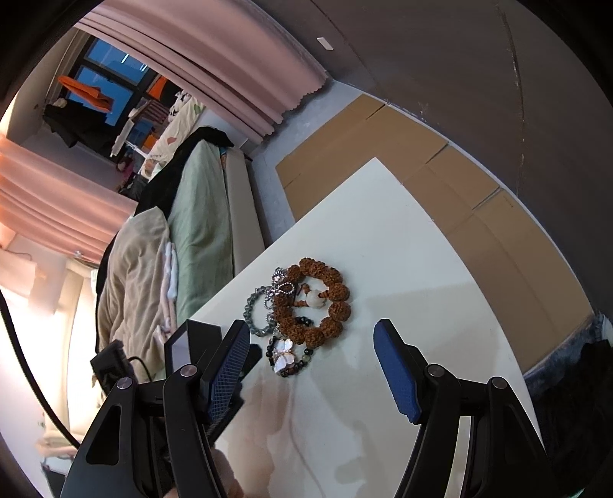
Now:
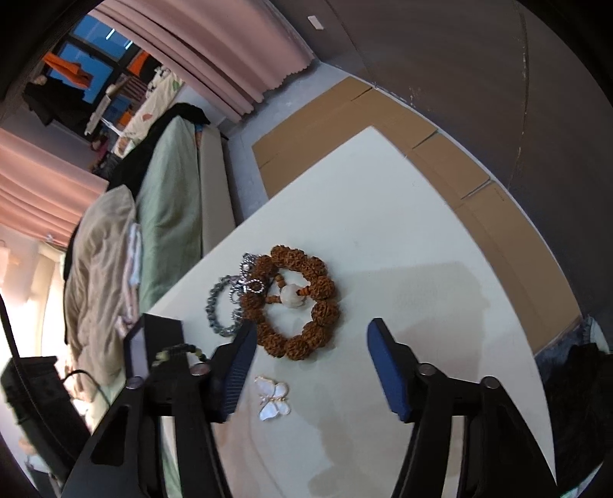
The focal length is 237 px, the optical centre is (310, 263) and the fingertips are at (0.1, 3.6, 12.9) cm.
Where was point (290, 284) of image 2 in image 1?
[313, 290]
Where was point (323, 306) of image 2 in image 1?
[338, 305]
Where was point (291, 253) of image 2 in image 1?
[315, 264]
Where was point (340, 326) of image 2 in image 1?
[351, 321]
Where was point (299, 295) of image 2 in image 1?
[320, 297]
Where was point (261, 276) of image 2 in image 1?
[291, 281]
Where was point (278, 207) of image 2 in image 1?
[302, 229]
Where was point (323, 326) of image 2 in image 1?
[336, 321]
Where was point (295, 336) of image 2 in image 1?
[314, 327]
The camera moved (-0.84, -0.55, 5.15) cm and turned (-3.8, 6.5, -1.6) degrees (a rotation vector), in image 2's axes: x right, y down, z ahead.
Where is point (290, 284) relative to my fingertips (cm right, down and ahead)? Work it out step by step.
Match in image 1: (313, 290)
Lens distortion: small
Without the rotation = (313, 290) rotated by (3.8, -6.5, 1.6) degrees = (286, 274)
Shift in y = 274 - 284 = -10 px
Pixels from centre = 274 - 263 = 11 px
Depth = (focal length * move down - pixels from centre * move ahead) / shift = (237 * (-0.55) - 11 * 5.15) / (-10) = (-130.35 - 56.65) / (-10) = -187 / (-10) = 18.7 cm
Right of the camera = (x - centre x) * depth / focal length = (290 - 310) * 18.7 / 237 = -1.6 cm
Down from the camera = (y - centre y) * depth / focal length = (284 - 263) * 18.7 / 237 = 1.7 cm
Offset = (right, down, depth) - fingertips = (-1.6, 1.7, 18.7) - (0.1, 3.6, 12.9) = (-1.7, -1.9, 5.8) cm
If I closed now, would that point be between the fingertips? no
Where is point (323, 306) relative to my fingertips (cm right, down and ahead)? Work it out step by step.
Match in image 1: (338, 305)
Lens distortion: small
Without the rotation = (338, 305) rotated by (3.8, -6.5, 1.6) degrees = (310, 289)
Shift in y = 289 - 306 = -17 px
Pixels from centre = 289 - 263 = 26 px
Depth = (focal length * move down - pixels from centre * move ahead) / shift = (237 * (-0.55) - 26 * 5.15) / (-17) = (-130.35 - 133.9) / (-17) = -264.25 / (-17) = 15.5 cm
Right of the camera = (x - centre x) * depth / focal length = (323 - 310) * 15.5 / 237 = 0.9 cm
Down from the camera = (y - centre y) * depth / focal length = (306 - 263) * 15.5 / 237 = 2.8 cm
Offset = (right, down, depth) - fingertips = (0.9, 2.8, 15.5) - (0.1, 3.6, 12.9) = (0.8, -0.8, 2.6) cm
If I closed now, would that point be between the fingertips? no
